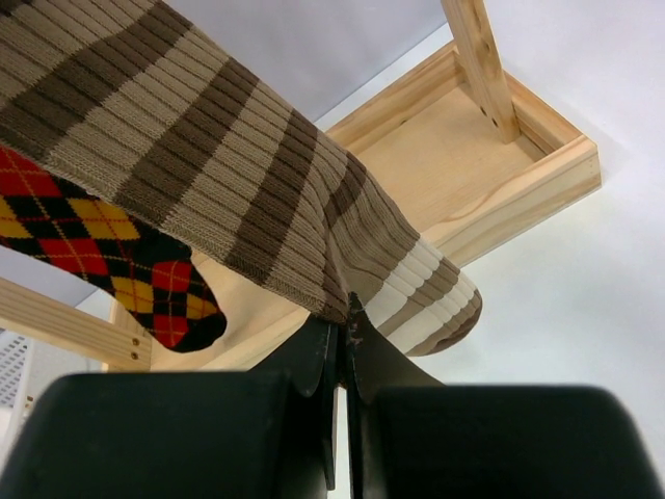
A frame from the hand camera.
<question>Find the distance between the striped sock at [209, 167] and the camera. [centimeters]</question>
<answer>roughly 10.3 cm</answer>
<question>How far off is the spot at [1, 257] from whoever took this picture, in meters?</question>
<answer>roughly 0.673 m</answer>
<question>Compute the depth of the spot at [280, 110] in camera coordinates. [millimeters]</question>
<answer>roughly 126 mm</answer>
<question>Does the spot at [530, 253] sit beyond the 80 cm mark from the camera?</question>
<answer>no</answer>
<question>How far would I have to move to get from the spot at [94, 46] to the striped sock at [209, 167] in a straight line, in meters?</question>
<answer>roughly 0.039 m</answer>
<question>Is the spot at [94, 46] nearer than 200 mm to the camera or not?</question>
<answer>yes</answer>
